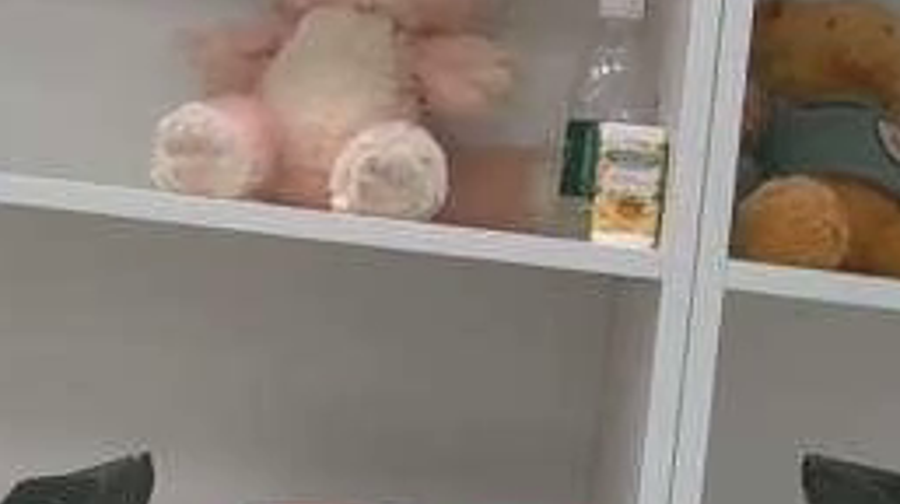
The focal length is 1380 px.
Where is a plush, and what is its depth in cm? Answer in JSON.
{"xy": [327, 106], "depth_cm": 95.1}
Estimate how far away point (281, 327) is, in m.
1.08
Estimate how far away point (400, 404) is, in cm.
108.0
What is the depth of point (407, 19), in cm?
99.2
